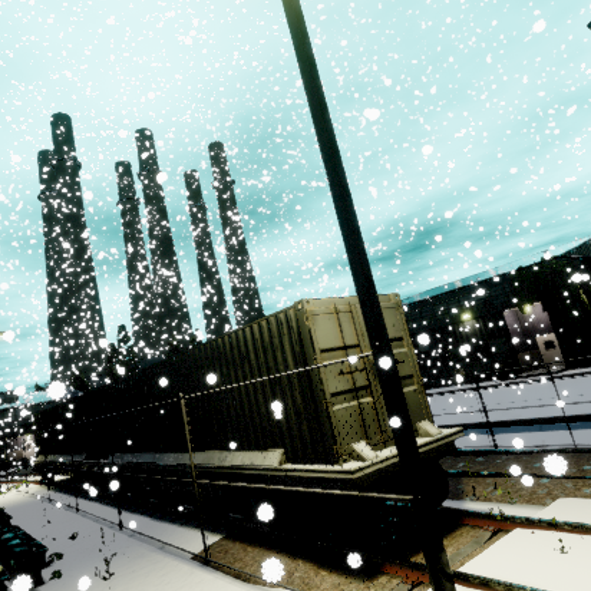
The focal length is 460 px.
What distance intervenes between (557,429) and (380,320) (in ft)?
48.0

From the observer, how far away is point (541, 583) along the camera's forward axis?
19.0ft

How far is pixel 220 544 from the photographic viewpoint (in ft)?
30.5

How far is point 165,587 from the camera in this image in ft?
25.9

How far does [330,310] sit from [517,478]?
18.3ft

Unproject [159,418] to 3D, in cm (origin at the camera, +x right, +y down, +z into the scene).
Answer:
(-382, 340, 1247)

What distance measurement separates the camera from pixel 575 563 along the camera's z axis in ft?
20.1

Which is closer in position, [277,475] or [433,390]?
[277,475]

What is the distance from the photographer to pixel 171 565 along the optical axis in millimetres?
8937

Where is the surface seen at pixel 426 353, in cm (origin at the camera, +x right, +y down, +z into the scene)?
(1161, 526, 4331)

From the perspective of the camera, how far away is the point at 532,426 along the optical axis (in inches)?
729

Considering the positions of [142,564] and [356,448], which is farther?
[142,564]

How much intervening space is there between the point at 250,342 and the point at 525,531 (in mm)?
5318

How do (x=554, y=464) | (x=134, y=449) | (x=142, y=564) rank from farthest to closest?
(x=134, y=449) → (x=142, y=564) → (x=554, y=464)

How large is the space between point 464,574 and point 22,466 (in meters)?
49.7

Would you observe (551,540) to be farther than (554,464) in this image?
Yes

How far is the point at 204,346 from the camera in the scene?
10.4 metres

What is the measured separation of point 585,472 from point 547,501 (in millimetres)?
1548

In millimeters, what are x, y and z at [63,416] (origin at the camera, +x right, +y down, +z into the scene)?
(-11124, 5789, 20967)

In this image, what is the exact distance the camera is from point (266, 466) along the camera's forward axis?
27.4 ft

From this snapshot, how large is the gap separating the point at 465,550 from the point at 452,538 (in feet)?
1.73

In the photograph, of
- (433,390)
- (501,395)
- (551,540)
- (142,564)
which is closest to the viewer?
(551,540)

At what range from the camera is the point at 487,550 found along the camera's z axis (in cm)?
695
